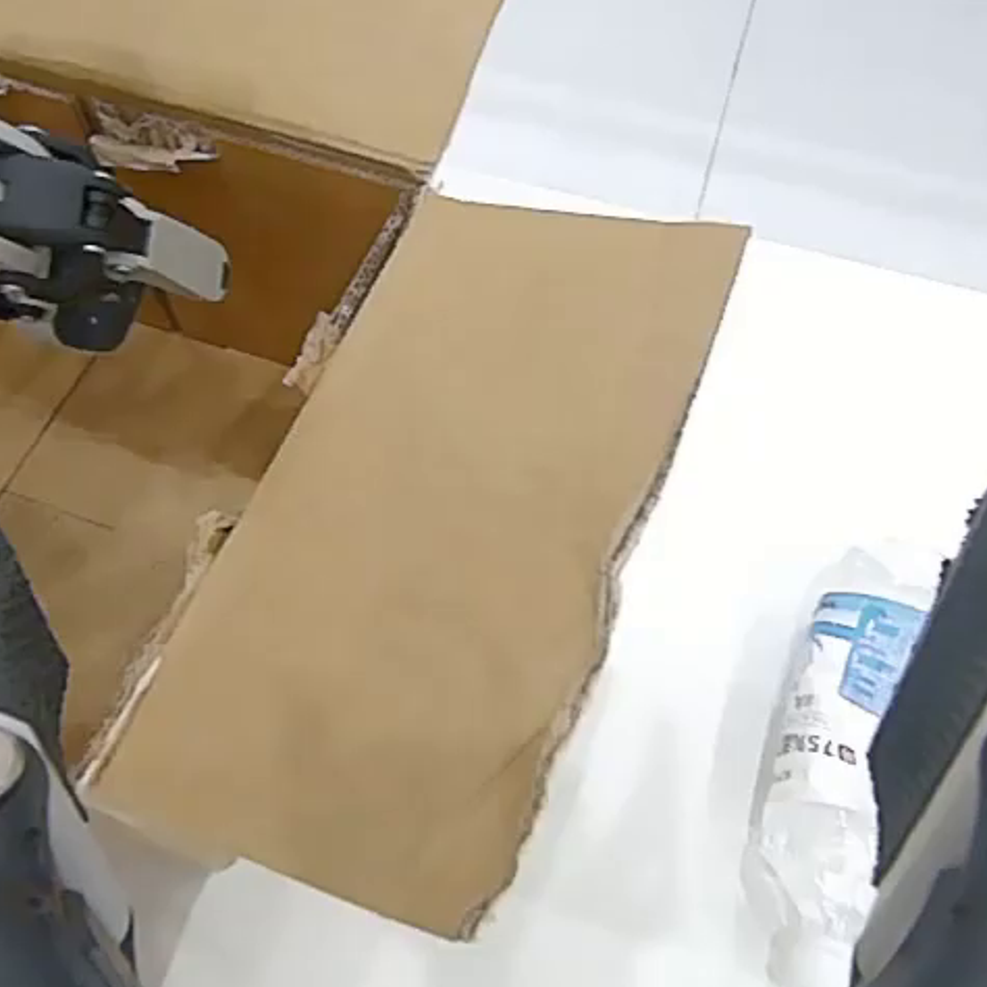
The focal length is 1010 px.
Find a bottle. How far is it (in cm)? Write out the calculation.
Position in the image: (809, 855)
Endpoints: (786, 986), (873, 554)
Apparent size = √((873 − 786)² + (986 − 554)²) = 441 px
Actual size ≈ 16.8 cm
Distance = focal length × actual size ÷ apparent size = 1010 × 16.8 ÷ 441 = 38.5 cm
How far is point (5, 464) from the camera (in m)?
0.481
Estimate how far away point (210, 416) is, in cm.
49.7
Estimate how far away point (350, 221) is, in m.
0.402
